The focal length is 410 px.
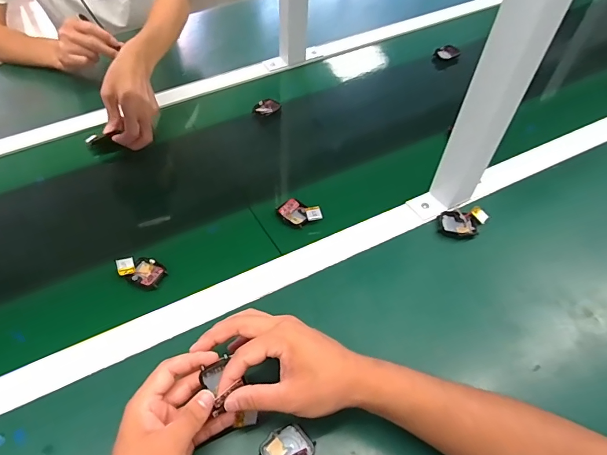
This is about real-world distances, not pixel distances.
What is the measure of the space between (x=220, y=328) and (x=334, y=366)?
0.351ft

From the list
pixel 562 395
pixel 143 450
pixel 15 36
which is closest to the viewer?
pixel 143 450

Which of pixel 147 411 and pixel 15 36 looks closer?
pixel 147 411

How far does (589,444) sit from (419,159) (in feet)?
1.48

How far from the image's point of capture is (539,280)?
1.620ft

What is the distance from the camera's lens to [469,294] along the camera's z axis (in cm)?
48.9

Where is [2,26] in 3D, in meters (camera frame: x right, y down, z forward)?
(-0.602, -0.399, 0.779)

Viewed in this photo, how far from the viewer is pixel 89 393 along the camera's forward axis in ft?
1.27

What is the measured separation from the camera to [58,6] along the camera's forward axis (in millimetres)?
847

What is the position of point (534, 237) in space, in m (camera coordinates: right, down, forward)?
(0.286, 0.015, 0.544)

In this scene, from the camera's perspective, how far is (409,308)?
47.8cm

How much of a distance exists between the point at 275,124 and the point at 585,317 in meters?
0.49

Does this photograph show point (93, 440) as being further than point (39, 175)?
No

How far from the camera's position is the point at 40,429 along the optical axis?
359 mm

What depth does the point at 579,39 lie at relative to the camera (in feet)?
3.94

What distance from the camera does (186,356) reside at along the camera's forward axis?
34.2 centimetres

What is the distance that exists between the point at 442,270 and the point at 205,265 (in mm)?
286

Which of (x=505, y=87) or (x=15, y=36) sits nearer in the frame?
(x=505, y=87)

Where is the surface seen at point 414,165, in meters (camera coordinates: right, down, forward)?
(0.174, -0.096, 0.682)

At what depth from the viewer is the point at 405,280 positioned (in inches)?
19.41

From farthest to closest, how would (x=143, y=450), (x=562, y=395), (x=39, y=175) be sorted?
(x=39, y=175), (x=562, y=395), (x=143, y=450)

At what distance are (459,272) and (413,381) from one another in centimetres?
20.2

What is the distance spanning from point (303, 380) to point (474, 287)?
26.6 cm
